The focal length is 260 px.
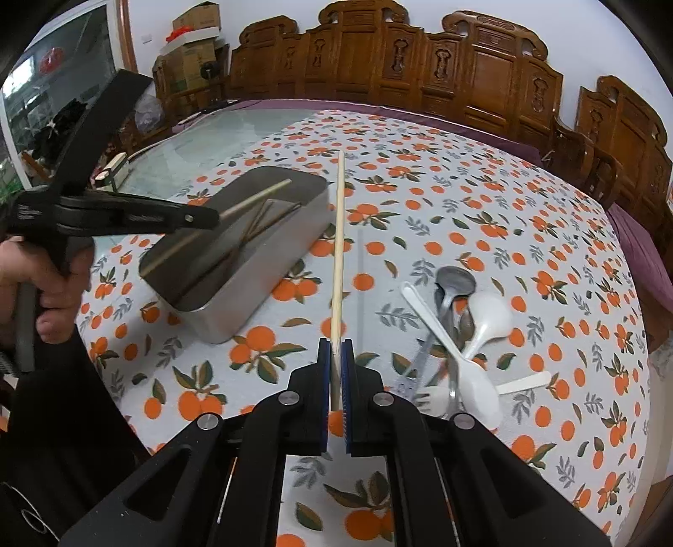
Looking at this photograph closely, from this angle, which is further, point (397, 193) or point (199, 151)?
point (199, 151)

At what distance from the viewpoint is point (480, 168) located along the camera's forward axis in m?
0.412

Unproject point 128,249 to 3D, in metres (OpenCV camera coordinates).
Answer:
(-0.320, -0.053, 0.307)

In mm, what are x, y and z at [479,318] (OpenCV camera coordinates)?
(126, 30, 200)

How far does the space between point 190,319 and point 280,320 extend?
80 millimetres

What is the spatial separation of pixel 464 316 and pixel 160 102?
7.035 feet

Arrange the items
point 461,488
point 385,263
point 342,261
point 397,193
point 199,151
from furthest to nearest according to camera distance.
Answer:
point 199,151
point 397,193
point 385,263
point 342,261
point 461,488

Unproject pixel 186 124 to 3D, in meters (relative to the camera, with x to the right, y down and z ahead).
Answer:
(-0.906, -0.970, 1.165)

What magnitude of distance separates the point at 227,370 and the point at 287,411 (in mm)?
155

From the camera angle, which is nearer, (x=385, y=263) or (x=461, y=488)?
(x=461, y=488)

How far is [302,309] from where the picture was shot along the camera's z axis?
0.771ft

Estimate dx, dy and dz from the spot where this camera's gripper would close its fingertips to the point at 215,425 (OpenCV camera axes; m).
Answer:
(-0.035, 0.003, -0.070)

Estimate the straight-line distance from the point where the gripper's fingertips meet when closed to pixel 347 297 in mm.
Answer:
115

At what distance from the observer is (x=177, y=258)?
25.7cm

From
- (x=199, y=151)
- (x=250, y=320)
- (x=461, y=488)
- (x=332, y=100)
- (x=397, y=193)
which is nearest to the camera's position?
(x=461, y=488)

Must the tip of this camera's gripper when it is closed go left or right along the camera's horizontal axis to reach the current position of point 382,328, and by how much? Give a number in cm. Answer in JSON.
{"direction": "right", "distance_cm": 4.0}

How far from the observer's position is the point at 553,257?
264 mm

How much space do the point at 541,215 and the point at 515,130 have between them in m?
0.898

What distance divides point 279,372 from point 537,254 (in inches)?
13.40

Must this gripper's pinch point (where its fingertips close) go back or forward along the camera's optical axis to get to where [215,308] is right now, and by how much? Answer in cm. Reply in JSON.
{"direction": "forward", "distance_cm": 5.4}

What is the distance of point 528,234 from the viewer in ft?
0.959

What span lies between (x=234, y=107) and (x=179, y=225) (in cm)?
168.7

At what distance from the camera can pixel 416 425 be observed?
62mm

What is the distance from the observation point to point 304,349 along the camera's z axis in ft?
0.690

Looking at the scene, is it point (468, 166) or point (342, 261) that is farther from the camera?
point (468, 166)

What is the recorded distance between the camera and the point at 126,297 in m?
0.250

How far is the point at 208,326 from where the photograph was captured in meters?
0.189
